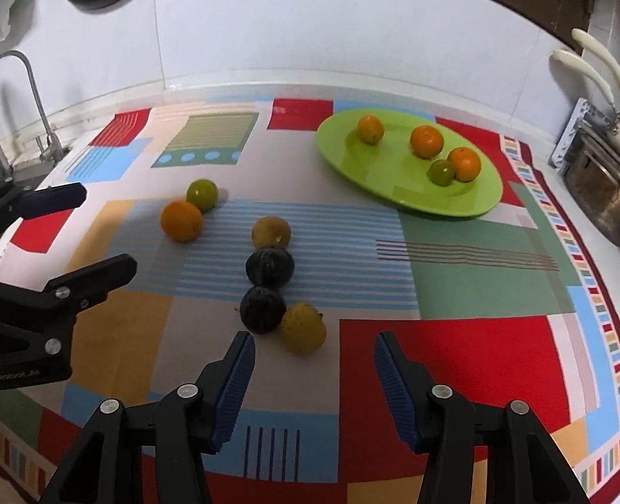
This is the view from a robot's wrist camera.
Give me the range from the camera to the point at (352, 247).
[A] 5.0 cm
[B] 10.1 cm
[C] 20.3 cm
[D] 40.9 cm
C
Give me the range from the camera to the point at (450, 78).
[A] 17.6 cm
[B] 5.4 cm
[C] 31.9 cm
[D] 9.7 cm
C
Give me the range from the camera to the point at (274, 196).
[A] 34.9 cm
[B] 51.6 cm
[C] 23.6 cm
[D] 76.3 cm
C
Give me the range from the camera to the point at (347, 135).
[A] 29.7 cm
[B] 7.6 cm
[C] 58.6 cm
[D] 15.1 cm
A
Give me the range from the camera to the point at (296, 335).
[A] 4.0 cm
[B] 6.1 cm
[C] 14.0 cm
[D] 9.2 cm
C
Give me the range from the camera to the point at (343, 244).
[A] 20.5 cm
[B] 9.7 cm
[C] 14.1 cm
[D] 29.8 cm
A
